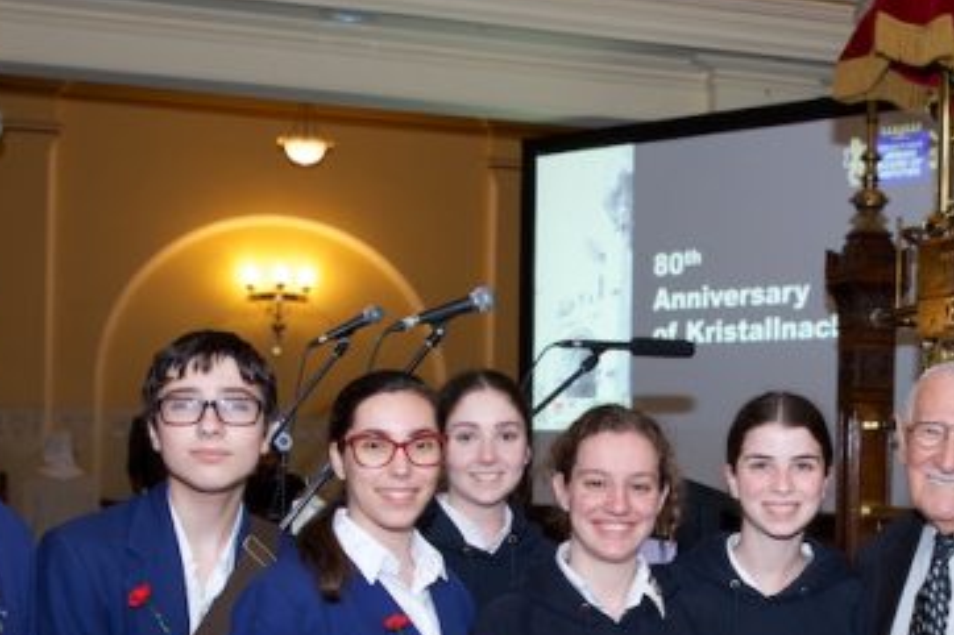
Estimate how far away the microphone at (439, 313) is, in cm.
347.9
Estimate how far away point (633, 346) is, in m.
4.492
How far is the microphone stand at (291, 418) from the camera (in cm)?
289.3
